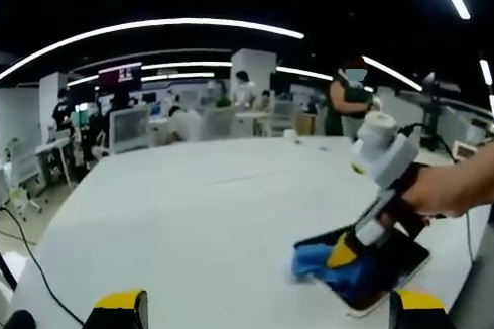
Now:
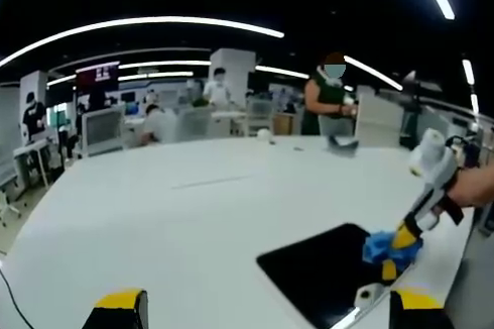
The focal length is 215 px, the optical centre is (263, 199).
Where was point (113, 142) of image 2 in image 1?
[138, 141]
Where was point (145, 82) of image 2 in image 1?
[166, 82]
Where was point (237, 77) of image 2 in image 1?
[259, 78]
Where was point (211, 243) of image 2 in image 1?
[250, 232]
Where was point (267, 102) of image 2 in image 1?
[289, 103]
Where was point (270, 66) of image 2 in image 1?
[291, 67]
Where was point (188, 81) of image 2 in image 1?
[208, 81]
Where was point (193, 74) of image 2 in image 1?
[213, 75]
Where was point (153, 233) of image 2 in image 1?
[194, 223]
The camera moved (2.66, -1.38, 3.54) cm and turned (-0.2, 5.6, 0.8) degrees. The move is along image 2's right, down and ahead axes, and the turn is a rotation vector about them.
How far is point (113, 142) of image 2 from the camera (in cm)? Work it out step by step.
In image 1: (138, 141)
Lens distortion: too large to triangulate
Depth ≈ 156.4 cm
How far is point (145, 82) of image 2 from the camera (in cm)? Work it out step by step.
In image 1: (166, 82)
Lens distortion: too large to triangulate
Depth ≈ 438.1 cm
